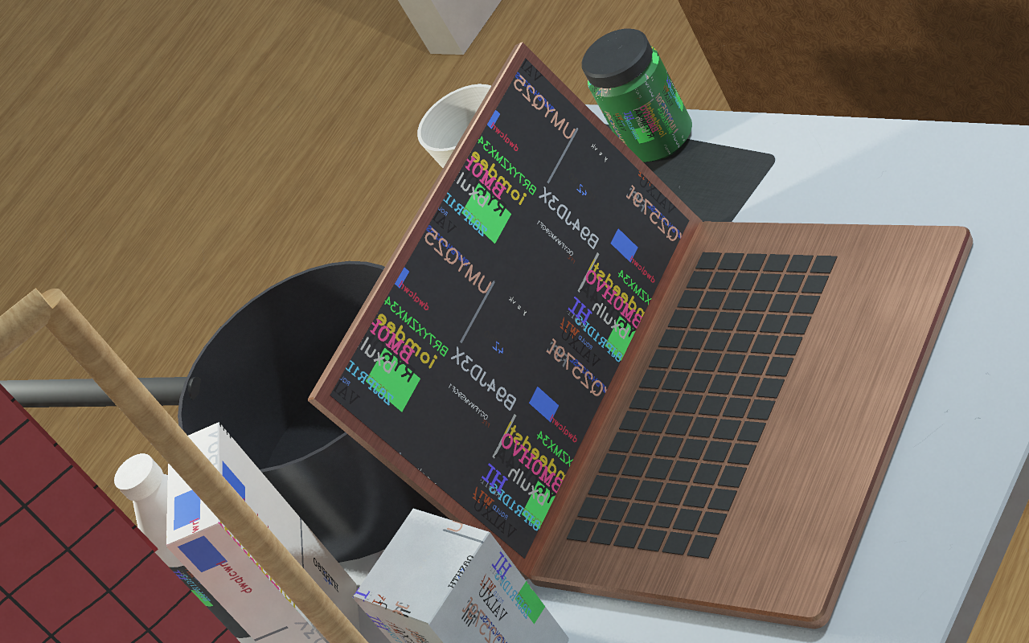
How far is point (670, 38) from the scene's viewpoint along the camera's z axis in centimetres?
309.5

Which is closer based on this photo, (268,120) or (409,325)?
(409,325)

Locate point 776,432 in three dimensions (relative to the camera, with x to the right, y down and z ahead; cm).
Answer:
(17.6, 7.5, 127.9)

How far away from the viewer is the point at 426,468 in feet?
4.111

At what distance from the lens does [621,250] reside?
1.398 metres

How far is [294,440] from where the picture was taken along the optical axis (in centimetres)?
150.2

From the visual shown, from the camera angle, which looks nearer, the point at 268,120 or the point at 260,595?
the point at 260,595

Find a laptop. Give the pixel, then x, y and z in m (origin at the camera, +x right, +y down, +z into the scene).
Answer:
(638, 367), at (0.090, 0.034, 1.377)

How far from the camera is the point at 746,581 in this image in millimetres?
1206

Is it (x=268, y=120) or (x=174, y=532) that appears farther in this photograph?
(x=268, y=120)

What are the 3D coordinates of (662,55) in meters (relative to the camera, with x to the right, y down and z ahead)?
(0.239, -0.431, 3.074)

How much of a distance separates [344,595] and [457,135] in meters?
0.448

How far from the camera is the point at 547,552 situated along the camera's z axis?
1296 mm

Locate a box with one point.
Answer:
[452, 588]

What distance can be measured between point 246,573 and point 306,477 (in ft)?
0.398

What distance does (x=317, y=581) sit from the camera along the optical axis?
4.267 ft

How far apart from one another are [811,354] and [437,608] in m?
0.336

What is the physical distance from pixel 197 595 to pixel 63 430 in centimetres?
184.2

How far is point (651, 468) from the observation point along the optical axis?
1304 millimetres
